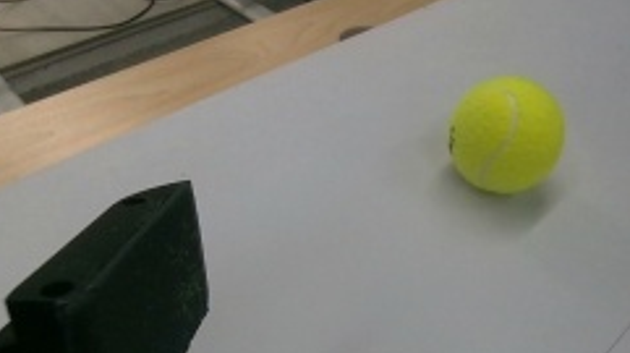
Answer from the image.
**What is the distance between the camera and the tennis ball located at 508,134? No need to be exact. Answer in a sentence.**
The depth of the tennis ball located at 508,134 is 30 cm.

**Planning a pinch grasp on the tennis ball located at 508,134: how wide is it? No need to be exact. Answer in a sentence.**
The breadth of the tennis ball located at 508,134 is about 6 cm.

